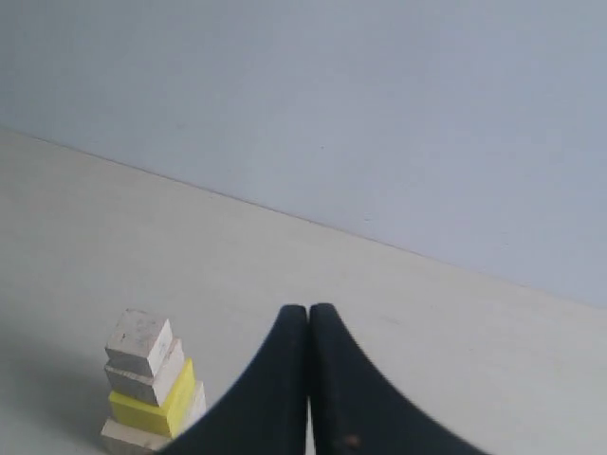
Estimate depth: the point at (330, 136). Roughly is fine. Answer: 689 mm or so.
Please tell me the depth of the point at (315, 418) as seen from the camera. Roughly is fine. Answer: 103 mm from the camera.
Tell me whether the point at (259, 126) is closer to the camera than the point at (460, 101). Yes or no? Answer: No.
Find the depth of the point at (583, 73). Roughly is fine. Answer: Somewhere near 519 mm.
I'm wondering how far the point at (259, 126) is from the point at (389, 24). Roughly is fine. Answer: 254 mm or so.
